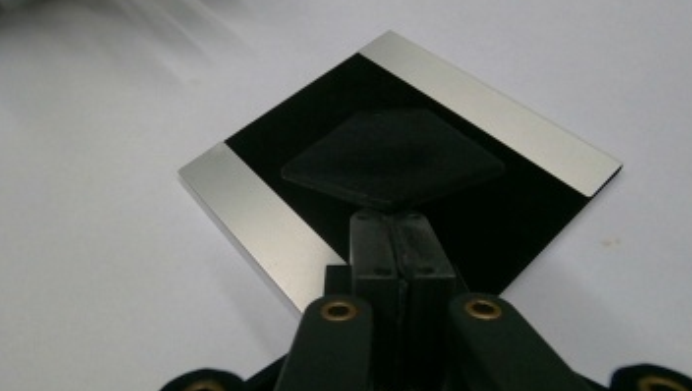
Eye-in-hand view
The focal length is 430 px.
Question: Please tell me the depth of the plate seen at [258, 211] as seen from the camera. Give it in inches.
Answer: 8.2 in.

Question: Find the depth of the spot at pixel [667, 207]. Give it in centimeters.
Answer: 19.2 cm.

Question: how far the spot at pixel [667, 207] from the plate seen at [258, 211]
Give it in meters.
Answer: 0.190 m.

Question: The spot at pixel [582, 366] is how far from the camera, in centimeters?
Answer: 15.8 cm.

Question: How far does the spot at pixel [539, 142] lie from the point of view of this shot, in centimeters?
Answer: 21.6 cm.

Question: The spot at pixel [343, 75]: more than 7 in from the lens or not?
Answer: Yes.

